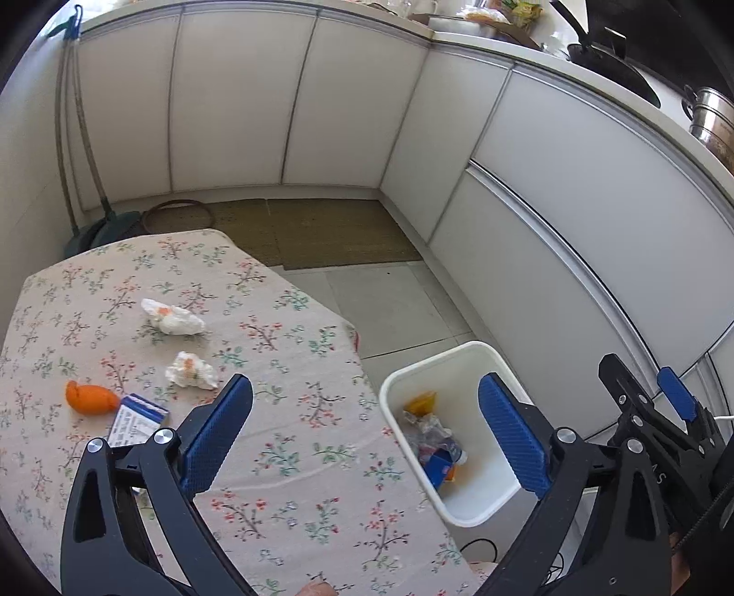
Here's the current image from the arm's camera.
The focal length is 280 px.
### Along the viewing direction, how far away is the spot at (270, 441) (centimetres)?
24.8

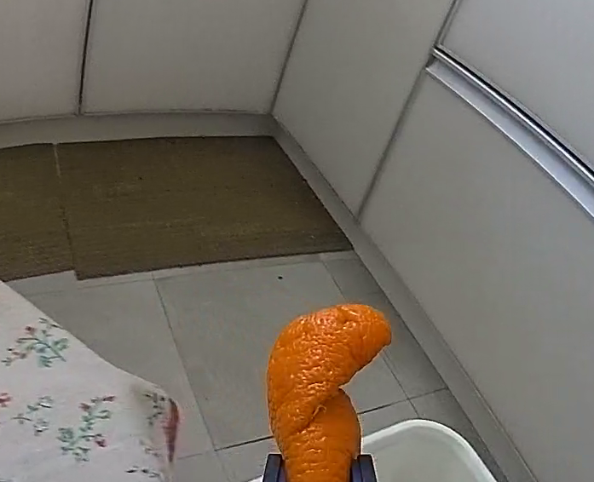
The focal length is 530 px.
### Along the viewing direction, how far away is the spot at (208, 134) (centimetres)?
110.9

